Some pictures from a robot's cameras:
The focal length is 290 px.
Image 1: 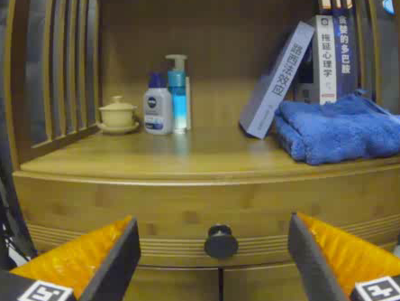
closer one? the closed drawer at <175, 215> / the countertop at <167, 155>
The closed drawer
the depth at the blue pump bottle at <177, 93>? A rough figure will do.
Approx. 586 millimeters
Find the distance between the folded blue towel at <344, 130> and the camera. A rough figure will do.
Approx. 323 millimeters
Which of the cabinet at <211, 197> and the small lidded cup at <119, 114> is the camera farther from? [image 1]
The small lidded cup
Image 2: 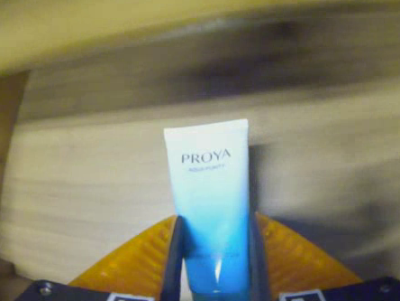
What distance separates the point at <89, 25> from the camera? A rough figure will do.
Approx. 142 millimeters
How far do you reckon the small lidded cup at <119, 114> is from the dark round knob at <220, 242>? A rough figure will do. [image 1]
Approx. 377 millimeters
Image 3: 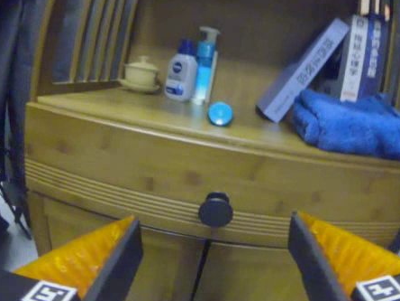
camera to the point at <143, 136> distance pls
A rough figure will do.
Approx. 329 millimeters
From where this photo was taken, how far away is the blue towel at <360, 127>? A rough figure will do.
Approx. 315 millimeters
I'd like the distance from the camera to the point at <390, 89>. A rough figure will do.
Approx. 419 millimeters
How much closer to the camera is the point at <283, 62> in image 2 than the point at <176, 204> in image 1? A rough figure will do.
87 millimeters
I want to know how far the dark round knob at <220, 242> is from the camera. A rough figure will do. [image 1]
Approx. 306 millimeters
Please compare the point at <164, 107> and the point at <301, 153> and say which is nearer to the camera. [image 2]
The point at <301, 153>
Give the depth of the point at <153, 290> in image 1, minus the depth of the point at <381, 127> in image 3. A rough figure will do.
61 millimeters
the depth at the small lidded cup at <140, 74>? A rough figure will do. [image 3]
Approx. 567 millimeters
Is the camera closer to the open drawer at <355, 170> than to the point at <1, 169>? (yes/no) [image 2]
Yes
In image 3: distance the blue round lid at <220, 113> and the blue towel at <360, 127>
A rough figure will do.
Approx. 180 millimeters
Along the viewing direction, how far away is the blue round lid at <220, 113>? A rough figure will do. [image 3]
Approx. 385 millimeters
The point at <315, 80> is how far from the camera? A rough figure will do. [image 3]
Approx. 607 millimeters
